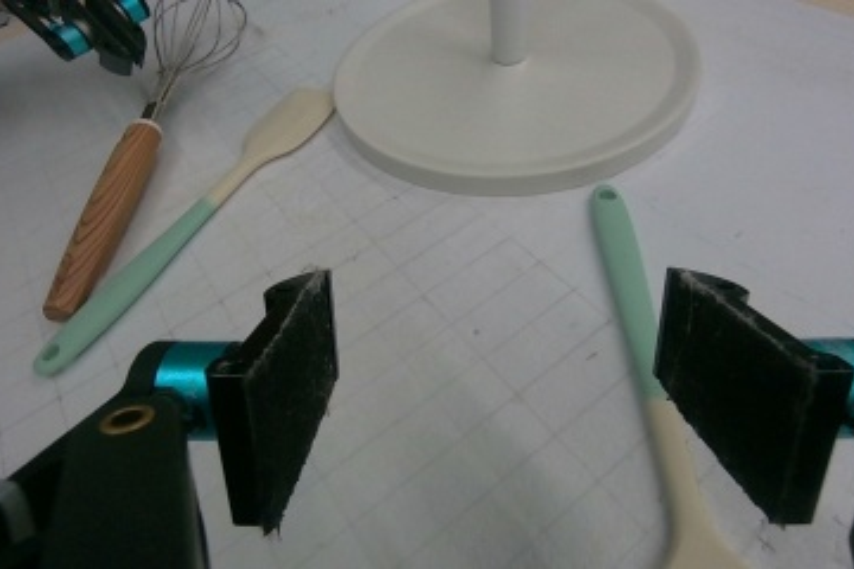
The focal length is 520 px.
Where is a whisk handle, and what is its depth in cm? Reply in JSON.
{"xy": [117, 193], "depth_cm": 25.6}
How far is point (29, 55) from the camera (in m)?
0.41
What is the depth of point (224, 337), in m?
0.21
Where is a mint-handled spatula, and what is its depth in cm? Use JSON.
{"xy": [297, 114], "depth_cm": 30.5}
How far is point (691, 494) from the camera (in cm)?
15.2
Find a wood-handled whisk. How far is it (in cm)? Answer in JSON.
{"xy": [200, 27], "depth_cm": 39.8}
